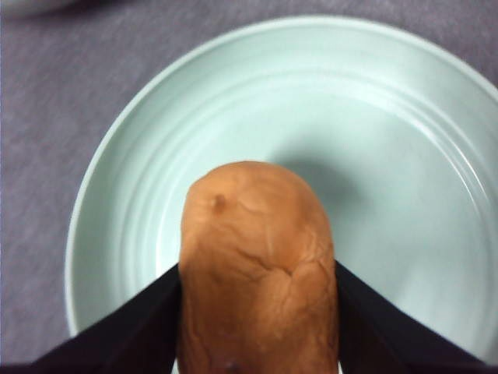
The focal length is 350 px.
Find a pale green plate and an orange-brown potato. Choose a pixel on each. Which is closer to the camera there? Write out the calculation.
Pale green plate: pixel (362, 107), depth ≈ 16.1 cm
Orange-brown potato: pixel (258, 276), depth ≈ 9.0 cm
Comparison: 9.0 < 16.1
Closer to the camera: orange-brown potato
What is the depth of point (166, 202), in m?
0.17
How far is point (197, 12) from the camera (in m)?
0.19
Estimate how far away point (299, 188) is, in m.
0.11
